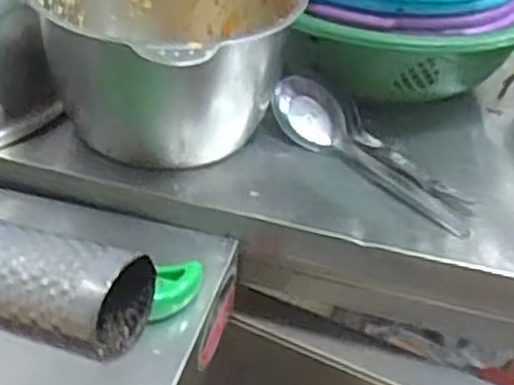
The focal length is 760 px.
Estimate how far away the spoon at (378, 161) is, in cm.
51.6
